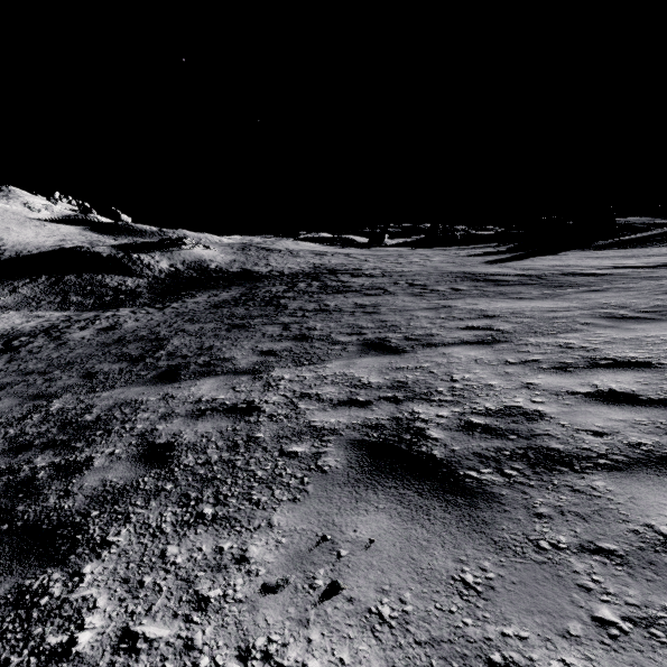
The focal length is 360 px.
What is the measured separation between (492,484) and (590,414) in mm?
1284

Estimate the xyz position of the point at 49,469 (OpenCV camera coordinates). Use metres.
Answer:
(-2.90, 1.39, 3.64)

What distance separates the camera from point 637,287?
8.77 metres

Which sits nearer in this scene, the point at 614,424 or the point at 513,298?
the point at 614,424

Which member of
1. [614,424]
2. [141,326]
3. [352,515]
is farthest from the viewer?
[141,326]

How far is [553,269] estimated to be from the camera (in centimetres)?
1826

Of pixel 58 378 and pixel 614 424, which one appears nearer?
pixel 614 424

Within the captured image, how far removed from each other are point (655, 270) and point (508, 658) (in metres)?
19.3

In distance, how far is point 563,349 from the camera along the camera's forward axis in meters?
4.77

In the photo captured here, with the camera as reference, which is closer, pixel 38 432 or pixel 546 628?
pixel 546 628

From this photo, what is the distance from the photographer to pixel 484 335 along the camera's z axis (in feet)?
21.0

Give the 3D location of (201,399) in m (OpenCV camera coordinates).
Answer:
(-1.88, 0.94, 5.07)

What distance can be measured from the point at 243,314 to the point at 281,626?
12645 millimetres

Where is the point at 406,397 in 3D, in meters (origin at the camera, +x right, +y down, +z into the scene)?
(0.78, 0.69, 3.86)

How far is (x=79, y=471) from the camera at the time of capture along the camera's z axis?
345 centimetres

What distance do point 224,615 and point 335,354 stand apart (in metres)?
5.20

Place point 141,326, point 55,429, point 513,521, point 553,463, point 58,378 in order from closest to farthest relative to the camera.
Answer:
point 513,521
point 553,463
point 55,429
point 58,378
point 141,326

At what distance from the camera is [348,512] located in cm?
210

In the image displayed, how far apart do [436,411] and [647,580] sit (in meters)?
2.00

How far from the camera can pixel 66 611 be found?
172 cm

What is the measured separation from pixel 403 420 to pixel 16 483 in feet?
12.4

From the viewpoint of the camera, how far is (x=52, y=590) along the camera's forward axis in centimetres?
189

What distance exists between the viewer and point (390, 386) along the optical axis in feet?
14.2
